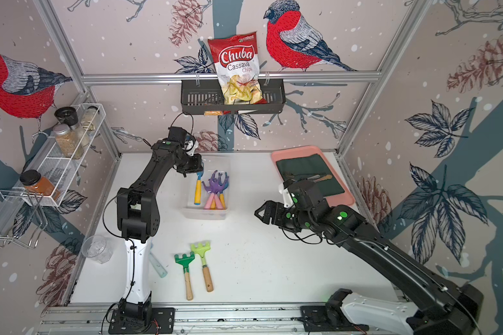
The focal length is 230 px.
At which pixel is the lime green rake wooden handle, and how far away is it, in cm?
(201, 249), 90.3 cm
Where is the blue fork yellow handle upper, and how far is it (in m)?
(222, 188), 1.049 m
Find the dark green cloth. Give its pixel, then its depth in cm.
(311, 169), 115.1 cm
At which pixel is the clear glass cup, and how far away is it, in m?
(97, 247), 0.895 m
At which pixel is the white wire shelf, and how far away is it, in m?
(71, 142), 0.735 m
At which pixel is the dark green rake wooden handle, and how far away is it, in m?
(185, 261), 0.869 m
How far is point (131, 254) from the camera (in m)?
0.614
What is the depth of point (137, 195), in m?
0.602
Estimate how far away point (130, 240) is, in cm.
59.5
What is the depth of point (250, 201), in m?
0.988
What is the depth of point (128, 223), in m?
0.595
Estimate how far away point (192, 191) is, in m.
1.072
